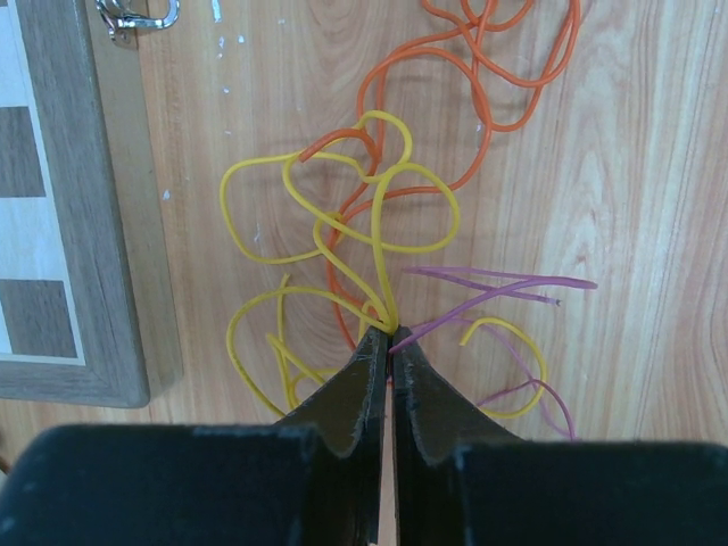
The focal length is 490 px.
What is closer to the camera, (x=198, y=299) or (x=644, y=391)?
(x=644, y=391)

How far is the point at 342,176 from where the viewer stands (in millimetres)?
176

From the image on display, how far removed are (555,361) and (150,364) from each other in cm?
15.3

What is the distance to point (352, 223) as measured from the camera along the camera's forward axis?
0.180 m

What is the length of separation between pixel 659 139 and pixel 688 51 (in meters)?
0.026

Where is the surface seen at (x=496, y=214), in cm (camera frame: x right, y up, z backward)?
(4.5, 2.0, -16.6)

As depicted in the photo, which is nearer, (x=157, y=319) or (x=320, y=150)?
(x=320, y=150)

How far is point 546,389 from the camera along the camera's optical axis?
17.6 centimetres

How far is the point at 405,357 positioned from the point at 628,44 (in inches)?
4.64

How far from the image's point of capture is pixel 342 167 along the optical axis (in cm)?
17.6

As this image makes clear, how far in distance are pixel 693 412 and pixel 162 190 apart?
213 mm

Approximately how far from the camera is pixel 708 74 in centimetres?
14.0

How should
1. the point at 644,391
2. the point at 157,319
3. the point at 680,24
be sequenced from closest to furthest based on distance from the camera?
the point at 680,24
the point at 644,391
the point at 157,319

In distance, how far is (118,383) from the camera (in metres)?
0.193

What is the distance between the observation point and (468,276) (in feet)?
0.569

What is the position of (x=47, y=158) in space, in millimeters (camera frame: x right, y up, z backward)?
(-109, 40, -176)

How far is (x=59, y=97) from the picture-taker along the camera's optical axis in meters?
0.169

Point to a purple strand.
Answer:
(511,275)
